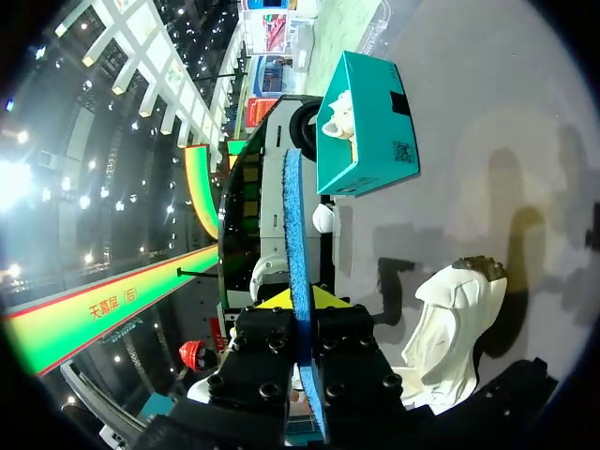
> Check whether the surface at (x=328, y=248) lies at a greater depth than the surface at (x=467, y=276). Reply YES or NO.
YES.
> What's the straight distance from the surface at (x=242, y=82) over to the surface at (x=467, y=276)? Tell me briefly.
Best guess: 9.03 m.
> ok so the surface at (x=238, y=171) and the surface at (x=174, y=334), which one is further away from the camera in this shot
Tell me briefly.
The surface at (x=174, y=334), I'd say.
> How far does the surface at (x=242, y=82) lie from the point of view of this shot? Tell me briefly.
About 6.66 m.
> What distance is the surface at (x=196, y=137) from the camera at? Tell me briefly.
Roughly 6.55 m.
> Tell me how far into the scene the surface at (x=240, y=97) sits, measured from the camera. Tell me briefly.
I'd say 6.68 m.
